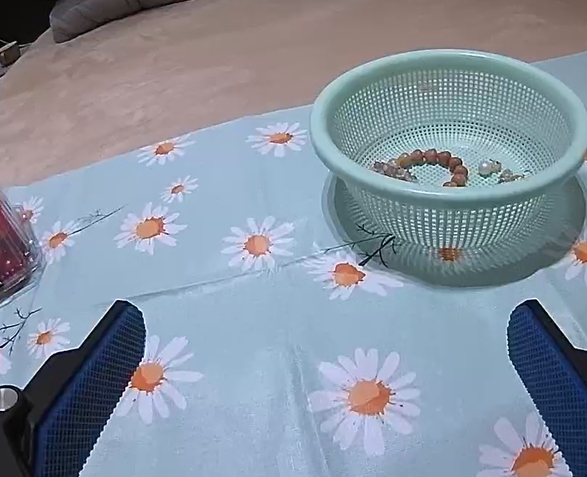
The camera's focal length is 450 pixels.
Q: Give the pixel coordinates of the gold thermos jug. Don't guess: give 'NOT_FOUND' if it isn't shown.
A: NOT_FOUND
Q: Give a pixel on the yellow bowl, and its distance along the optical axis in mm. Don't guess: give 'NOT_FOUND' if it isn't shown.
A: NOT_FOUND
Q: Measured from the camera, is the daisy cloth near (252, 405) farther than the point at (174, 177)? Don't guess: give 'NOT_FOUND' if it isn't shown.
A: No.
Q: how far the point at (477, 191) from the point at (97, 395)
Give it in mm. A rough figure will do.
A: 212
